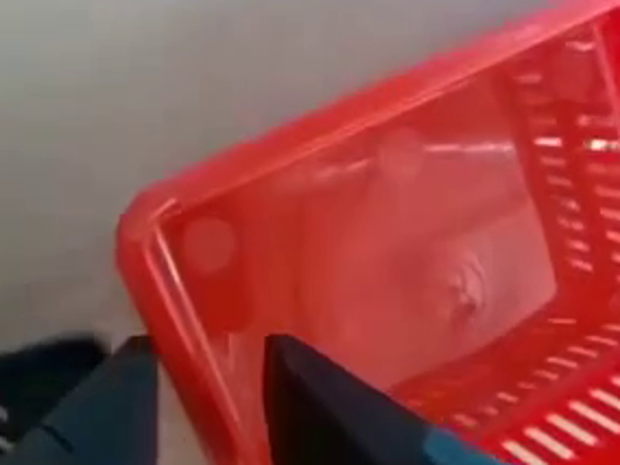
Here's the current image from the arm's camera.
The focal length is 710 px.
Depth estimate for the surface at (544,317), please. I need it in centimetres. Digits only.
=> 18.0
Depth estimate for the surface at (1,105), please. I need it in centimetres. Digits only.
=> 13.2
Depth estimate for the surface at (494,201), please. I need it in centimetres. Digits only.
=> 17.2
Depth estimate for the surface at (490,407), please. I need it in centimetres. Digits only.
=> 16.5
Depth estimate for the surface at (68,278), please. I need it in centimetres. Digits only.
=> 14.2
